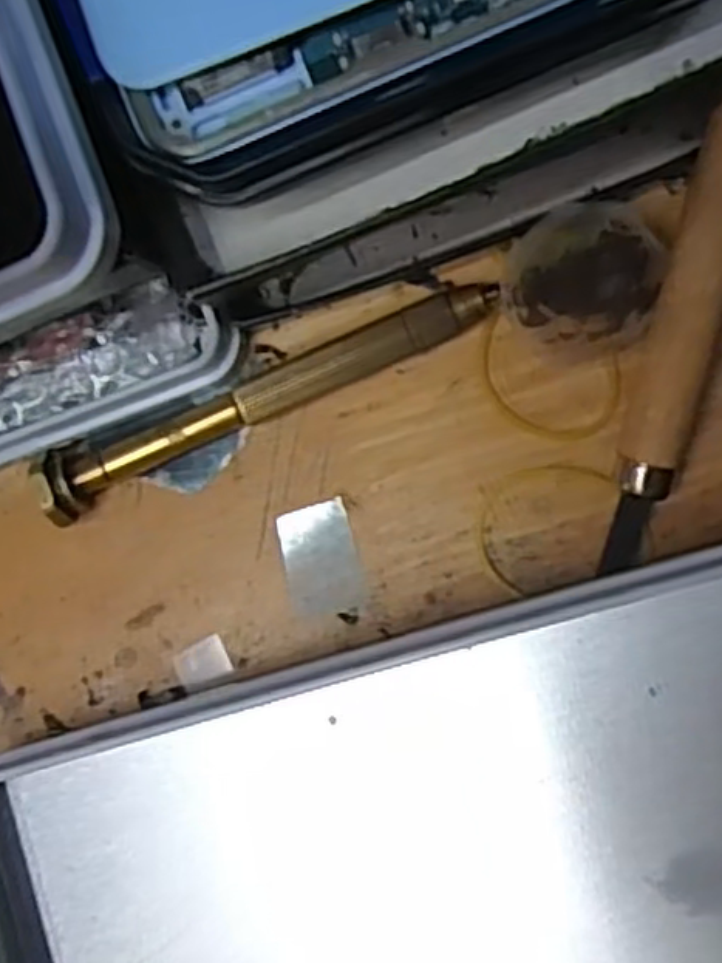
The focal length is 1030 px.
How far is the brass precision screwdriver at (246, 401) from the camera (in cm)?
19.5
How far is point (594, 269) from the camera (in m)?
0.18
